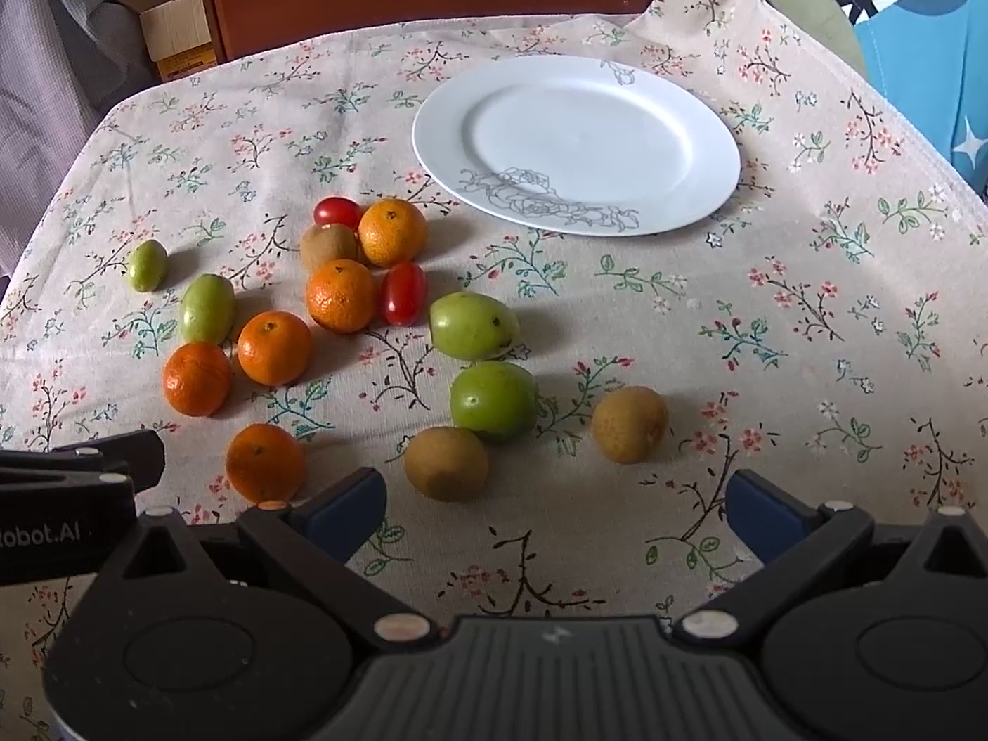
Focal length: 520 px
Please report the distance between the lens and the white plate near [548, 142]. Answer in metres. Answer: 0.31m
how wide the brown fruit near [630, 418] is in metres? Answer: 0.03m
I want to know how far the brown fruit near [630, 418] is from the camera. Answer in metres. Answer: 0.18m
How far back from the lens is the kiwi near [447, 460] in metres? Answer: 0.17m
